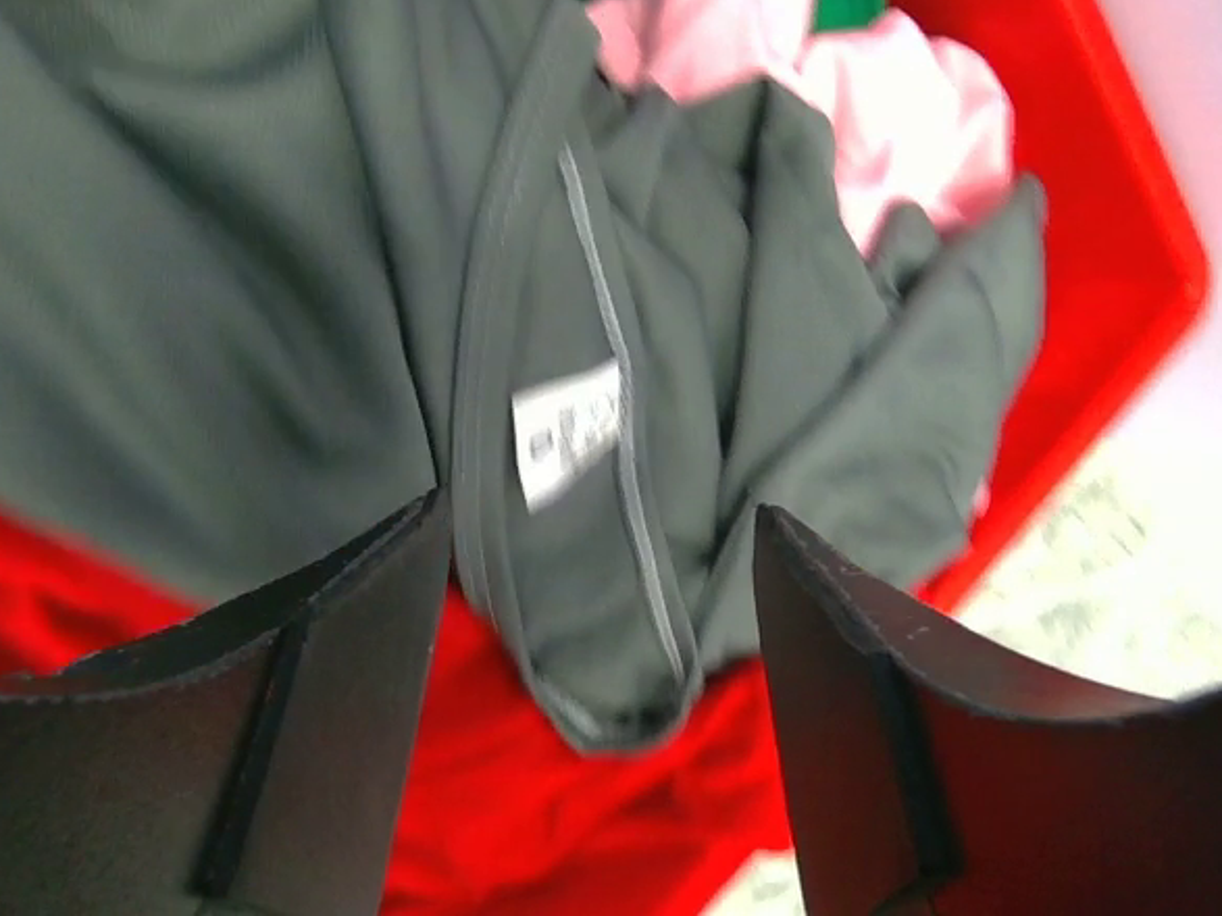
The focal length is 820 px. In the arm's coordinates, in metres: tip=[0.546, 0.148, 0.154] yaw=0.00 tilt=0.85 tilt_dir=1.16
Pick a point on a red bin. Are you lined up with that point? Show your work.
Red bin: pixel (1104, 167)
Spot straight below the gripper: (533, 479)
Error right in the picture ≈ 0.209 m
Error up in the picture ≈ 0.091 m
Picture right, in the arm's axes = (cos(yaw), sin(yaw)) = (cos(0.00), sin(0.00)) = (1.000, 0.000)
Picture up, in the arm's axes = (-sin(yaw), cos(yaw)) = (0.000, 1.000)
Move = error right × picture right + error up × picture up = 0.209 × (1.000, 0.000) + 0.091 × (0.000, 1.000) = (0.209, 0.091) m
Goal = tip + move = (0.546, 0.148) + (0.209, 0.091) = (0.755, 0.239) m
Length of the move = √(0.209² + 0.091²) = 0.228 m
Lined up (within 0.02 m)? 0.228 ≥ 0.02, so no
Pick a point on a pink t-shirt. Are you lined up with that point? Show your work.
Pink t-shirt: pixel (906, 105)
Spot straight below the gripper: (533, 479)
Error right in the picture ≈ 0.131 m
Error up in the picture ≈ 0.105 m
Picture right, in the arm's axes = (cos(yaw), sin(yaw)) = (cos(0.00), sin(0.00)) = (1.000, 0.000)
Picture up, in the arm's axes = (-sin(yaw), cos(yaw)) = (0.000, 1.000)
Move = error right × picture right + error up × picture up = 0.131 × (1.000, 0.000) + 0.105 × (0.000, 1.000) = (0.131, 0.105) m
Goal = tip + move = (0.546, 0.148) + (0.131, 0.105) = (0.677, 0.253) m
Length of the move = √(0.131² + 0.105²) = 0.168 m
Lined up (within 0.02 m)? 0.168 ≥ 0.02, so no
